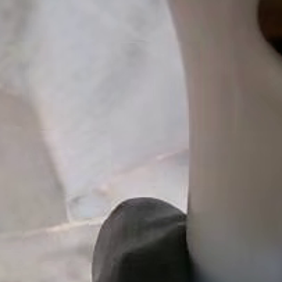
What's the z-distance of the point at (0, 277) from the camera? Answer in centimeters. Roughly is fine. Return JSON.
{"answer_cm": 71}
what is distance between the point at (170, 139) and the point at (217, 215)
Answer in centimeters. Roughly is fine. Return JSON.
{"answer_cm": 58}
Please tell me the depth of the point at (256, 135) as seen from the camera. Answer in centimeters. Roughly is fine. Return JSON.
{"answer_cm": 6}
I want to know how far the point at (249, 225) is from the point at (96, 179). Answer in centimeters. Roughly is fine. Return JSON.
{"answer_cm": 61}
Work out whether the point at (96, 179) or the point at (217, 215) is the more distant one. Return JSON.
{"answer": "point at (96, 179)"}
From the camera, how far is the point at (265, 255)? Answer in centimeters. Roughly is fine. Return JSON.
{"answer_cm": 7}
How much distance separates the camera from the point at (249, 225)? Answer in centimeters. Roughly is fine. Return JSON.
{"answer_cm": 7}
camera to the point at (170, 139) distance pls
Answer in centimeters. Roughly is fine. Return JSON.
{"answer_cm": 65}
